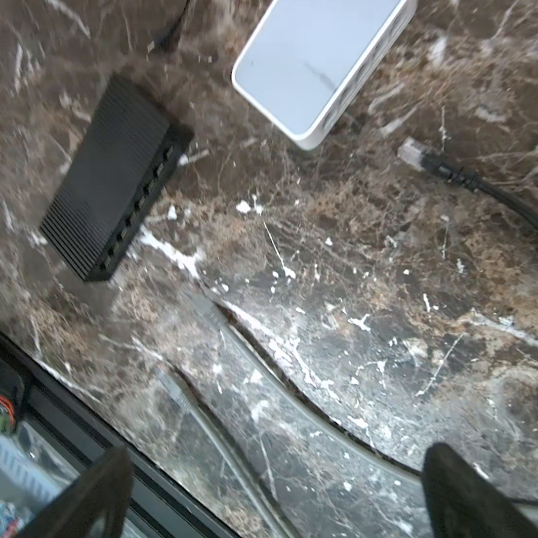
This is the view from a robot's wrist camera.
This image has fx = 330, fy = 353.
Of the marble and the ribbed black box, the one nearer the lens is the marble.
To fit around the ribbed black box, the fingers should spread 71 millimeters.
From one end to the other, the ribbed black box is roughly 137 millimeters.
